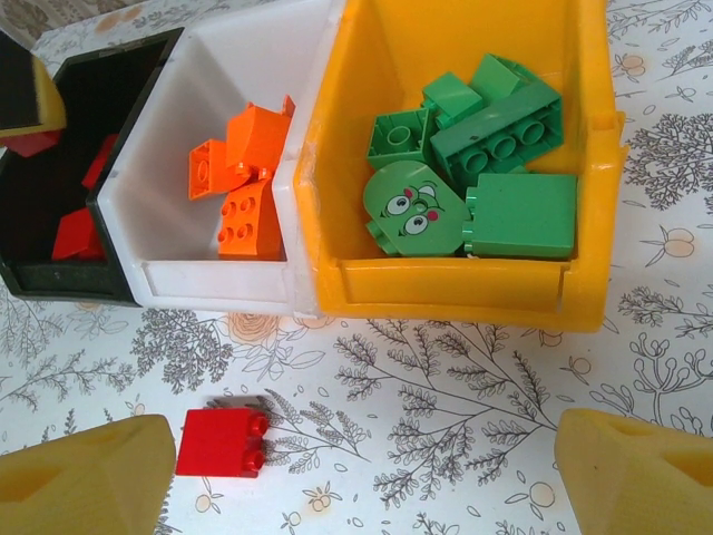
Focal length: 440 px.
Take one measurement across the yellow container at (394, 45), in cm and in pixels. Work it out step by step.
Physical span: about 12.1 cm
Edge pixels: (303, 147), (620, 167)
Span in pixels = sqrt((620 - 303)^2 + (167 - 147)^2) = 318 px
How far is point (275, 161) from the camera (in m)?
0.258
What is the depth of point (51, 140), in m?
0.243
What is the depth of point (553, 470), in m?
0.172
